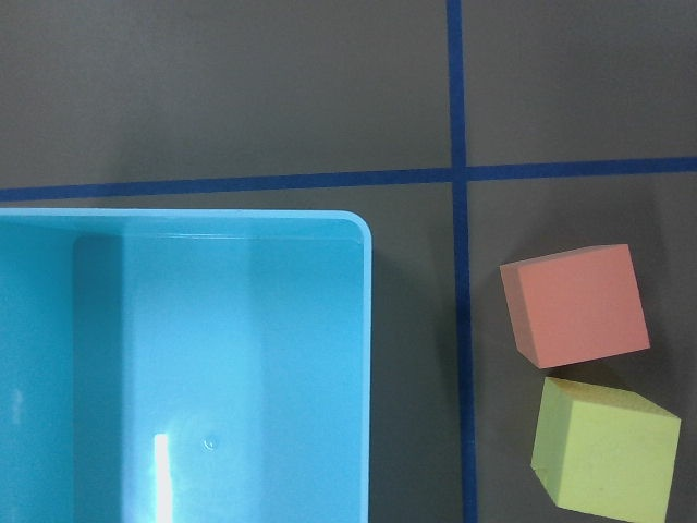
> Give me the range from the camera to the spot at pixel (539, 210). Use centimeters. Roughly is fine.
around 35 cm
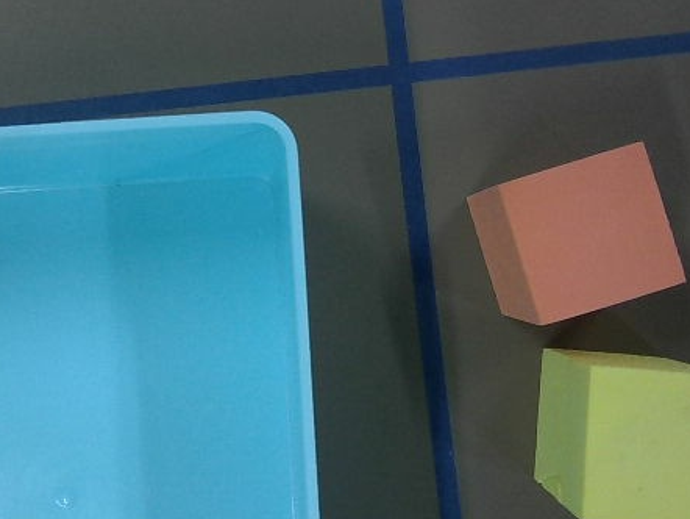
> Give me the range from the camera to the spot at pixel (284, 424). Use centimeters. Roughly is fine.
around 36 cm
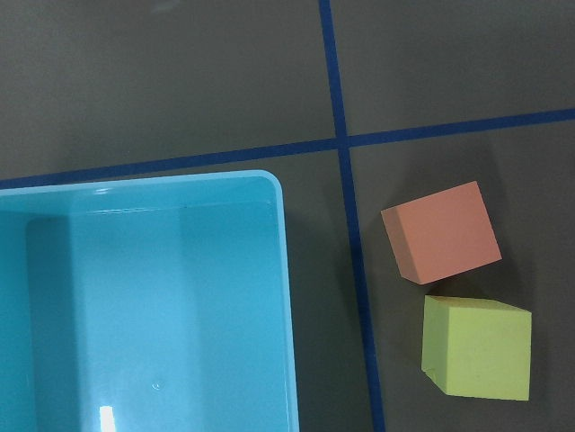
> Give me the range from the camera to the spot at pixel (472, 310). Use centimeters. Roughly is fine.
around 31 cm
